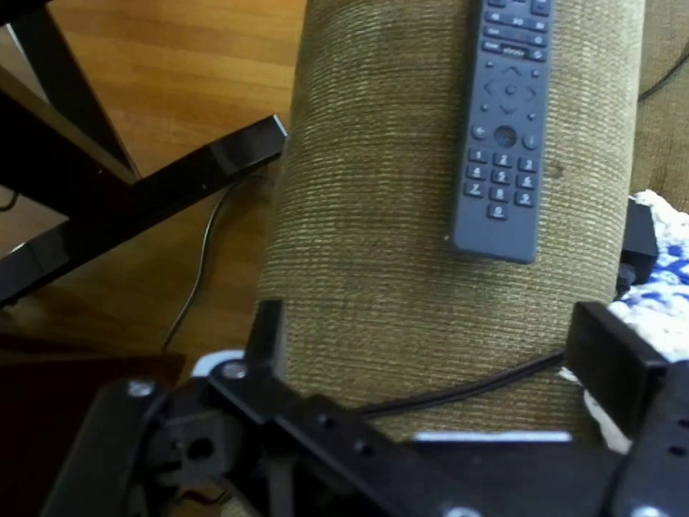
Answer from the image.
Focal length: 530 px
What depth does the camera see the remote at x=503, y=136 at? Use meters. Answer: 0.284 meters.
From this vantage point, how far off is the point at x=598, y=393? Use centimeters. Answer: 14.5 centimeters.
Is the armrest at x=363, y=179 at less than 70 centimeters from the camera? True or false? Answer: True.
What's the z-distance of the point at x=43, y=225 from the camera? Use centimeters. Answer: 101.5 centimeters.
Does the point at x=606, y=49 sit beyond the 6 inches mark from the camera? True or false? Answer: True.
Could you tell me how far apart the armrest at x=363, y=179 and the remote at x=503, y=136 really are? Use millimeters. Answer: 82 millimeters.
